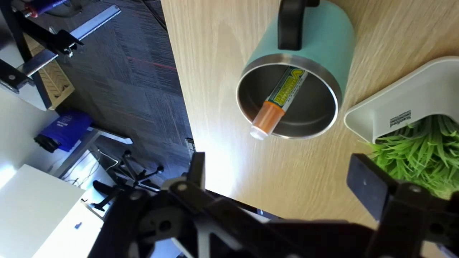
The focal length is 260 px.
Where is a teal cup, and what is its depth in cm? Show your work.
Location: (306, 42)
Opposite edges: (253, 52), (346, 83)
Size in the image = √((346 - 253)² + (83 - 52)²) = 98 px
Real size ≈ 7.9 cm
Distance from the camera = focal length · real size / size in the image = 260 · 7.9 / 98 = 21.0 cm
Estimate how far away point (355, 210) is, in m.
0.52
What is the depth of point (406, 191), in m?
0.11
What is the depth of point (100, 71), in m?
1.79
